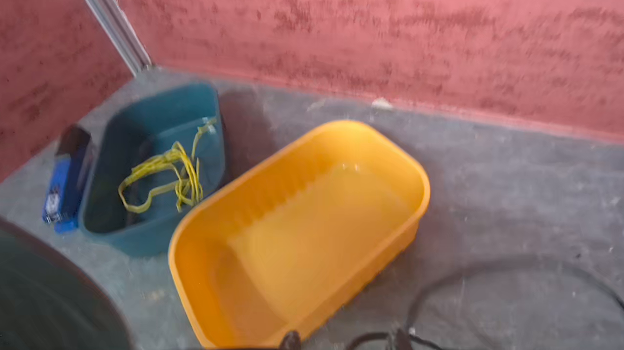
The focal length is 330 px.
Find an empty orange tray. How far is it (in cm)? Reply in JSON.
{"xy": [306, 232], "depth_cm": 37.9}
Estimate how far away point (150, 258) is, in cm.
39.3
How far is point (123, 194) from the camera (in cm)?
44.2
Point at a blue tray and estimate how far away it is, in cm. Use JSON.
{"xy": [151, 119], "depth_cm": 51.8}
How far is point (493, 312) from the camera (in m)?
0.30
